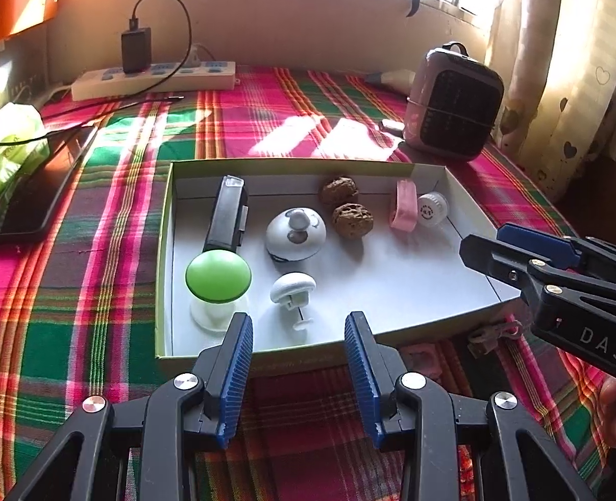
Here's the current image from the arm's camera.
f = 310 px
How far back from point <203, 370> is point <278, 180> along the optical axis (inches)? A rough figure will do.
Answer: about 6 inches
How far back from point <412, 406> is point <170, 3> along the optical axis (inches)? A rough figure will do.
Answer: about 12 inches
How far back from point <34, 340> is point <398, 20> along the optical axis (inches)? A rough figure will do.
Answer: about 14 inches
